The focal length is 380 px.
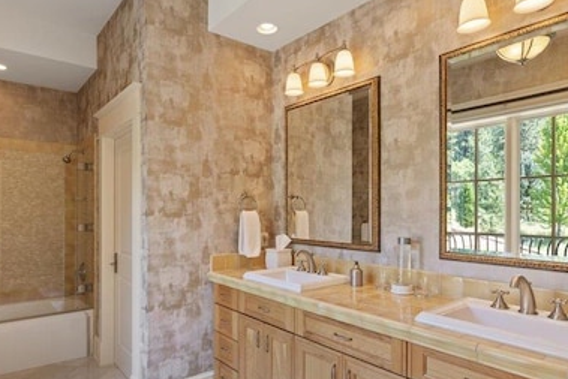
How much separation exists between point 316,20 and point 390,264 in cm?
168

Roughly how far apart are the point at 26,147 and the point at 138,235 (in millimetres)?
2245

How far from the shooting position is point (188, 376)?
99.5 inches

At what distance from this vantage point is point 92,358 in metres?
3.31

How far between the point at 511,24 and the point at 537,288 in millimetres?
1191

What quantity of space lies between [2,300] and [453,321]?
4051 mm

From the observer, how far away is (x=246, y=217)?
2721 millimetres

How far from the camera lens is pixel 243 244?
107 inches

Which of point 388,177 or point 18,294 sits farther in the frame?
point 18,294

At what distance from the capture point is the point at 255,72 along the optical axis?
302 centimetres

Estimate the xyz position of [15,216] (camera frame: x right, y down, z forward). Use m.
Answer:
(-2.74, 0.28, 3.71)

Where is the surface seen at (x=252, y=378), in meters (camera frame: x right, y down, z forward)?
(-0.20, 1.16, 2.24)

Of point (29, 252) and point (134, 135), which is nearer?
point (134, 135)

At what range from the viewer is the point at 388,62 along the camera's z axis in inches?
90.2

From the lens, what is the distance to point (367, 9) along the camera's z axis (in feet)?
7.93

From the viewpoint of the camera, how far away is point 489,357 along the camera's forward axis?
1.24 m

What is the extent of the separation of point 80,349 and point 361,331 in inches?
114

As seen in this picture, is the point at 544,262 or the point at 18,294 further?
the point at 18,294

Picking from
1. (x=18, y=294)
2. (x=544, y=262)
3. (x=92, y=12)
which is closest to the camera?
(x=544, y=262)

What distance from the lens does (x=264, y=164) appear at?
9.91 feet

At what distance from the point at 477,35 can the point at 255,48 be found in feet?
5.41

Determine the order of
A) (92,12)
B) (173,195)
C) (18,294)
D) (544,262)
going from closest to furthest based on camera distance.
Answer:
(544,262), (173,195), (92,12), (18,294)

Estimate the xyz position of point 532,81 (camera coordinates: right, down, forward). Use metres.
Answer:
(1.10, -0.47, 1.76)
